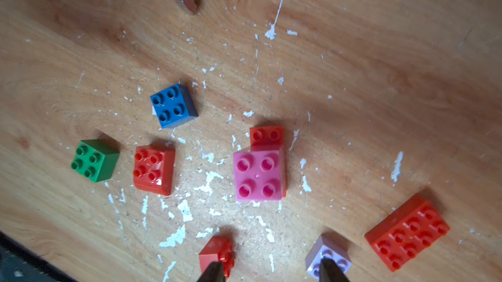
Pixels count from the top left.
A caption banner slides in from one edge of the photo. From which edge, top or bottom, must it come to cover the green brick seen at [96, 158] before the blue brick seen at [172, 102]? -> bottom
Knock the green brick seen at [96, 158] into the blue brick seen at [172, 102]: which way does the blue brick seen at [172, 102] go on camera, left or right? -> right
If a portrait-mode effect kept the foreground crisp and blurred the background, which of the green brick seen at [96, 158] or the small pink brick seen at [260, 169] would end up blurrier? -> the green brick
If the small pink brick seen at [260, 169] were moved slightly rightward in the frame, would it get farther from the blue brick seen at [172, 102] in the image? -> yes
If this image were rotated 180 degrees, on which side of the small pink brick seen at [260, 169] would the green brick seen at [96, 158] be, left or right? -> right
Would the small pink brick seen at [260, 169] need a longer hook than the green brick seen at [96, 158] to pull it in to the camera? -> no
